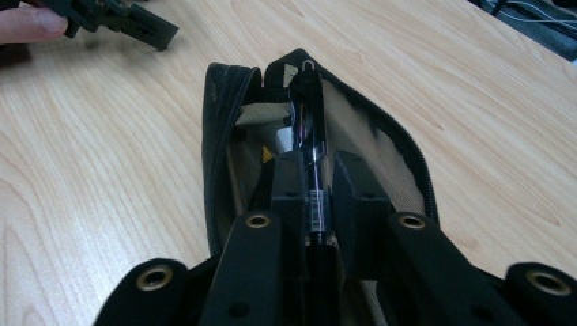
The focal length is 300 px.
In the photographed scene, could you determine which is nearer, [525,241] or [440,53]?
[525,241]

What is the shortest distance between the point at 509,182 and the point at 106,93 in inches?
12.17

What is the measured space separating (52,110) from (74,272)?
12.5 centimetres

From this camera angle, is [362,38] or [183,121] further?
[362,38]

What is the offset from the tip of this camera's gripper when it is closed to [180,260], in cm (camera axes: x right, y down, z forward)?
(-7.0, 4.9, 5.4)

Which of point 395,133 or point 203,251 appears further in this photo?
point 203,251

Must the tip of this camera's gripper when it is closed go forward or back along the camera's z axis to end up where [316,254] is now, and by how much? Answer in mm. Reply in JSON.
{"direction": "back", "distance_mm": 21}

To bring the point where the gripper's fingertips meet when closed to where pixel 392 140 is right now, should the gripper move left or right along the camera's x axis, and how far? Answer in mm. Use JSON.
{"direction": "right", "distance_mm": 30}

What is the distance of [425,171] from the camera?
110mm

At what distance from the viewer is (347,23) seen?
30.2 centimetres

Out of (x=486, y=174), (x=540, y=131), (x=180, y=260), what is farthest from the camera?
(x=540, y=131)

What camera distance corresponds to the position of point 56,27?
211mm

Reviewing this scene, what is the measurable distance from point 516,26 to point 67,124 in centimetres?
187.0

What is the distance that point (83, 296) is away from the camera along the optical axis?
15.2 cm

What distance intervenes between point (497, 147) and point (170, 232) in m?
0.25

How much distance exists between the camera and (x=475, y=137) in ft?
0.77

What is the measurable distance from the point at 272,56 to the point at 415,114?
0.13m

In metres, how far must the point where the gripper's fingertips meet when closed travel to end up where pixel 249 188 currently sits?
0.08

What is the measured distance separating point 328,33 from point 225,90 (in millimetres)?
191

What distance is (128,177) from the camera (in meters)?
0.19

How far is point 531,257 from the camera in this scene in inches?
7.26

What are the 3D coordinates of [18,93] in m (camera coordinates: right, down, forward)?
(-0.202, -0.052, 0.220)

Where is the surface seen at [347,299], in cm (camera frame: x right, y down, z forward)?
(3.2, 7.5, 16.0)

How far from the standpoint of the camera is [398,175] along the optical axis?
110 millimetres

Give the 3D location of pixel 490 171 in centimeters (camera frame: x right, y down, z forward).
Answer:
(15.0, 0.7, 21.7)

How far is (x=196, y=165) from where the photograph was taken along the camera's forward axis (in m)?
0.20

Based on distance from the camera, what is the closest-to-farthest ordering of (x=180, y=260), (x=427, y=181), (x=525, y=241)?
1. (x=427, y=181)
2. (x=180, y=260)
3. (x=525, y=241)
